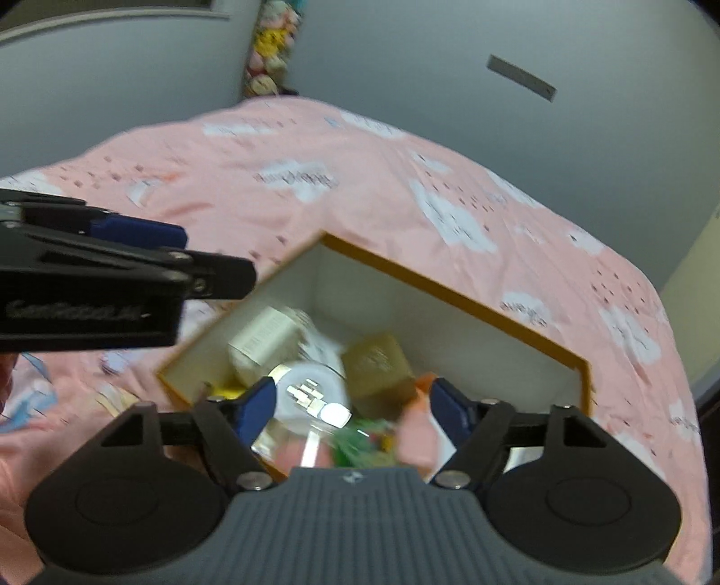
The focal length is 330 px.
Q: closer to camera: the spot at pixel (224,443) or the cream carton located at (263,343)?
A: Should be the spot at pixel (224,443).
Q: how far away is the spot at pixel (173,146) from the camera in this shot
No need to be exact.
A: Estimated at 62 cm.
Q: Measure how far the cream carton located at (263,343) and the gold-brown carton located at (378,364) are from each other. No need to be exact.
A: About 10 cm, straight-line.
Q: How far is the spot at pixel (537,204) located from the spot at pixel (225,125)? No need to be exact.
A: 106 cm
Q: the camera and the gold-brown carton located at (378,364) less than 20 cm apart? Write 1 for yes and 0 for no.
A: 0
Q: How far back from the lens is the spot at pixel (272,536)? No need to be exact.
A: It's roughly 4 cm from the lens.
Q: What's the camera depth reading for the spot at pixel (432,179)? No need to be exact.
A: Maybe 81 cm.
